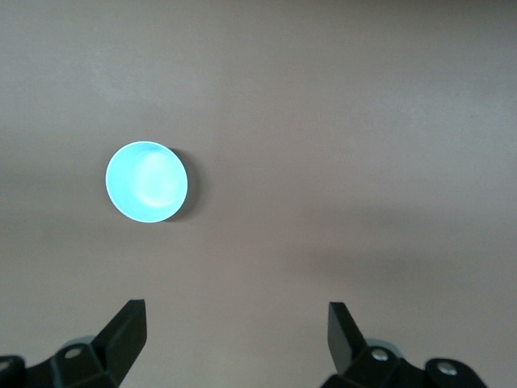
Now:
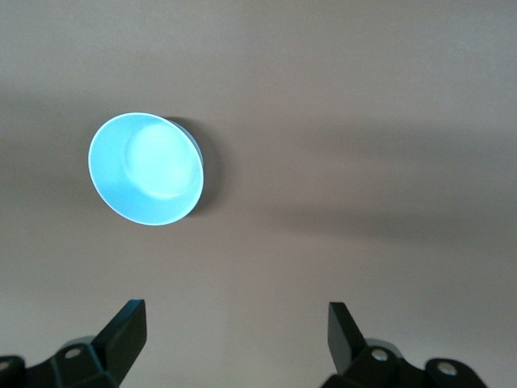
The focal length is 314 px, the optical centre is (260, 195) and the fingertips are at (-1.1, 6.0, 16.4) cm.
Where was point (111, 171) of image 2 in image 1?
[121, 183]
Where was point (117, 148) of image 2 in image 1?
[127, 166]
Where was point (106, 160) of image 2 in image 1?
[118, 174]
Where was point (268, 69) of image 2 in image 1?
[235, 119]
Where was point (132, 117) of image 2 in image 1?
[141, 144]
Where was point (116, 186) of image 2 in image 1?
[123, 193]
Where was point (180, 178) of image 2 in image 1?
[169, 191]
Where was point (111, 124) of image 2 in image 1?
[125, 149]
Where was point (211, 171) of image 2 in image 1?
[192, 187]
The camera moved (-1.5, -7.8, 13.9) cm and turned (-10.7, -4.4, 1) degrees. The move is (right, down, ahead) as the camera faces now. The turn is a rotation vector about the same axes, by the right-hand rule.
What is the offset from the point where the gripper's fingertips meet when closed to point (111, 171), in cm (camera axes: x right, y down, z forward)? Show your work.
Same point in image 1: (121, 183)
Lens distortion: small
With the camera's turn undone = (121, 183) rotated by (10.7, 4.4, -1) degrees = (145, 127)
Shift in y = 127 - 171 = -44 px
Pixels from centre = 127 - 195 = -68 px
Depth = (focal length · move down - pixels from centre · move ahead) / shift = (314 · (-7.8) - (-68) · 13.9) / (-44) = (-2449.2 - (-945.2)) / (-44) = -1504 / (-44) = 34.2 cm
Right of the camera = (x - centre x) · depth / focal length = (111 - 260) · 34.2 / 314 = -16.2 cm
Down from the camera = (y - centre y) · depth / focal length = (171 - 195) · 34.2 / 314 = -2.6 cm
From the fingertips = (right, down, depth) - fingertips = (-16.2, -2.6, 34.2) - (-1.1, 6.0, 16.4) = (-15.1, -8.6, 17.8) cm
Would the fingertips close on that exact spot? no
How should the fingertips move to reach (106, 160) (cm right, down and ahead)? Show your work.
Same point in image 1: (118, 174)
Lens distortion: small
With the camera's turn undone = (118, 174) rotated by (10.7, 4.4, -1) degrees = (142, 118)
Shift in y = 118 - 160 = -42 px
Pixels from centre = 118 - 195 = -77 px
Depth = (focal length · move down - pixels from centre · move ahead) / shift = (314 · (-7.8) - (-77) · 13.9) / (-42) = (-2449.2 - (-1070.3)) / (-42) = -1378.9 / (-42) = 32.8 cm
Right of the camera ≈ -16.3 cm
Down from the camera ≈ -3.7 cm
From the fingertips = (right, down, depth) - fingertips = (-16.3, -3.7, 32.8) - (-1.1, 6.0, 16.4) = (-15.2, -9.7, 16.4) cm
Would the fingertips close on that exact spot? no
